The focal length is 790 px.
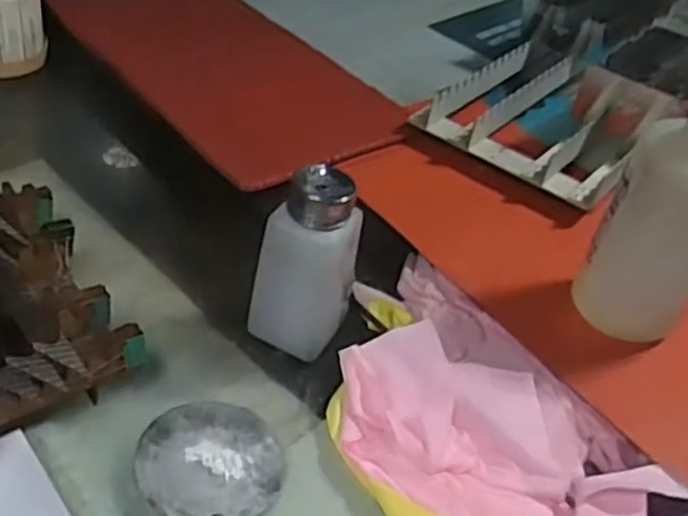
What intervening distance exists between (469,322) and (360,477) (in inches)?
5.77

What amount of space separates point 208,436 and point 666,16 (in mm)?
713

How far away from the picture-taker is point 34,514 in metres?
0.41

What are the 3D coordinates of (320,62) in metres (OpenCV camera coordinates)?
(-0.024, -0.196, 0.789)

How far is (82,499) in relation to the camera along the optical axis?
0.43 meters

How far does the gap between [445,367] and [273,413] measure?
0.372 ft

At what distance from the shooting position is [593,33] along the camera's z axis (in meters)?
0.80

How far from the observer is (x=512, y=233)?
2.207 feet

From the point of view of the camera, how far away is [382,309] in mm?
569

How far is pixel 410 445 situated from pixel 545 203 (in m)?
0.27

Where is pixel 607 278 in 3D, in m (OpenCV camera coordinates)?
(0.171, 0.013, 0.533)

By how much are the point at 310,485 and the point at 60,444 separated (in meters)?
0.15

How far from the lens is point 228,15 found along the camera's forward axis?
0.83 m

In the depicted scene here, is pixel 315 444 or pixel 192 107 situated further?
pixel 192 107

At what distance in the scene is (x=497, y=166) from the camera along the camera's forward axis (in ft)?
2.19

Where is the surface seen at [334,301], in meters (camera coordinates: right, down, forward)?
(-0.007, 0.028, 0.518)

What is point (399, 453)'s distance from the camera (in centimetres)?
46.7

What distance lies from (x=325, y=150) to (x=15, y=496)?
14.94 inches

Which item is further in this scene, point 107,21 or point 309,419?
point 107,21

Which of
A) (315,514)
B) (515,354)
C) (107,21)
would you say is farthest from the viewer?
(107,21)

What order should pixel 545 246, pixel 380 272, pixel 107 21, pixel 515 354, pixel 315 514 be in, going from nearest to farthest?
pixel 315 514 → pixel 515 354 → pixel 380 272 → pixel 545 246 → pixel 107 21

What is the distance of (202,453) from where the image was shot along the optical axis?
1.507 ft

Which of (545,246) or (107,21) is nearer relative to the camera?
(545,246)
